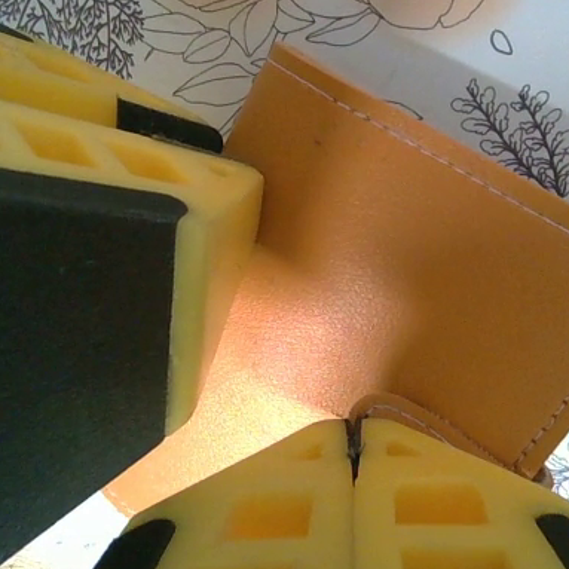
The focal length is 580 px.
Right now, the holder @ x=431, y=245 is 35 millimeters from the gripper tips.
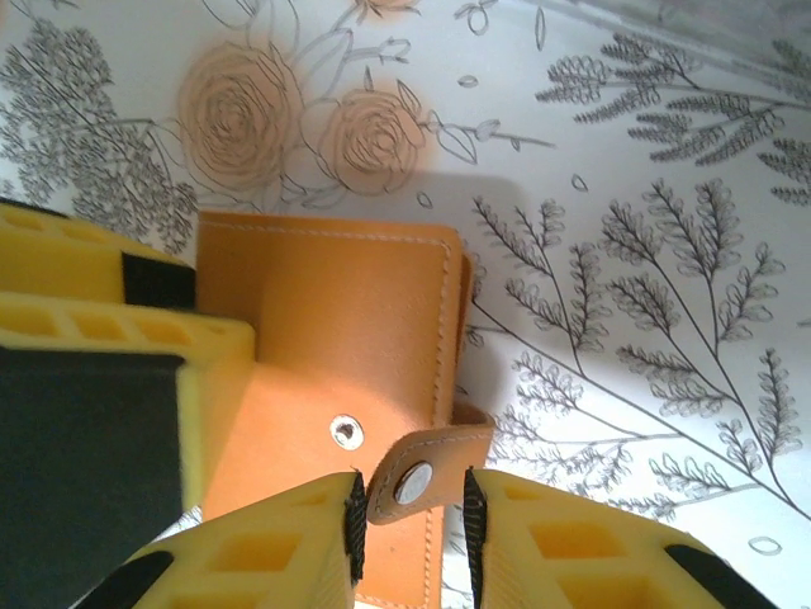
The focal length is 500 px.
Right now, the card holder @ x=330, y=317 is 46 millimeters from the gripper tips.
